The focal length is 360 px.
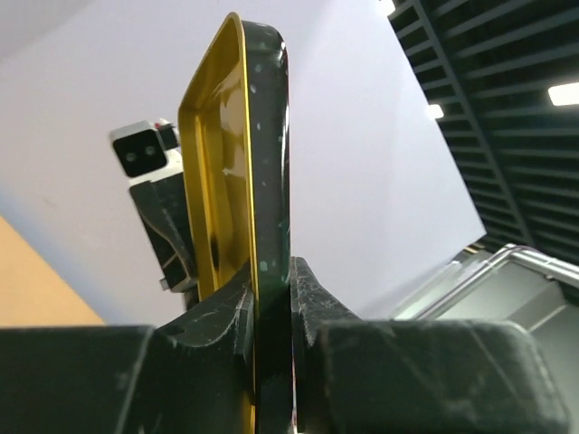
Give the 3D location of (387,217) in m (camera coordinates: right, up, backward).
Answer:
(0.263, 0.013, -0.975)

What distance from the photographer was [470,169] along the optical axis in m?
4.079

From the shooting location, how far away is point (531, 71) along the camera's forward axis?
8.784 ft

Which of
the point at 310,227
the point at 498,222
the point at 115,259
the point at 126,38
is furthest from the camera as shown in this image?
the point at 498,222

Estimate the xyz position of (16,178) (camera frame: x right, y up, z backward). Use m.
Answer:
(-0.569, 0.090, -0.724)

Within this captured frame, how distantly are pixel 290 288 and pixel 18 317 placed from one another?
0.687 m

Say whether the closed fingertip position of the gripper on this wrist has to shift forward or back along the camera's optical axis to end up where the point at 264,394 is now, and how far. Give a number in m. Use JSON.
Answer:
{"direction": "back", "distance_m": 0.043}

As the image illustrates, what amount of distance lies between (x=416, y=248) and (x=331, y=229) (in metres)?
0.273

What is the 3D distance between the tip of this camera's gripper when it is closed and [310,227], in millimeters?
777

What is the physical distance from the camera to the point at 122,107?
0.739 metres

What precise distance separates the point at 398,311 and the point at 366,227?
28.1 cm

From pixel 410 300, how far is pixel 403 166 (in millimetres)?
394

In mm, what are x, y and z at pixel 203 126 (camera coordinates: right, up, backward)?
(-59, 64, -234)

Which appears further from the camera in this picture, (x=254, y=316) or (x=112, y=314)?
(x=112, y=314)

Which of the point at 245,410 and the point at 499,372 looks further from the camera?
the point at 245,410

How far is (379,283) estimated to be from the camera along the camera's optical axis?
3.334 feet

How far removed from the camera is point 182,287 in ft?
0.929

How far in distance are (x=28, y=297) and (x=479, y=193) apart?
4.575 meters

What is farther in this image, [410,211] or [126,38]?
[410,211]

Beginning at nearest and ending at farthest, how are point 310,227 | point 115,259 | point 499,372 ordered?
point 499,372 → point 115,259 → point 310,227

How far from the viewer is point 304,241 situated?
3.044 feet

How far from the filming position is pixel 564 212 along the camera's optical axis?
126.92 inches

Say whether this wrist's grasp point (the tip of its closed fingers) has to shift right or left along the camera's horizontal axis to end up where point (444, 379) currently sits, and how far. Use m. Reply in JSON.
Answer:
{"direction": "right", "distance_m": 0.019}

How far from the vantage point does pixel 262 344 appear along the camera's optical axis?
4.13 inches

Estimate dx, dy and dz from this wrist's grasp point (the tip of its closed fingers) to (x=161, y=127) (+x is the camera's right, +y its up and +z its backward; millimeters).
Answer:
(-119, 107, -187)

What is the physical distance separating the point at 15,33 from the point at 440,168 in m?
1.012

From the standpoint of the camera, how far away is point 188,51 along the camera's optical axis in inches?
29.37
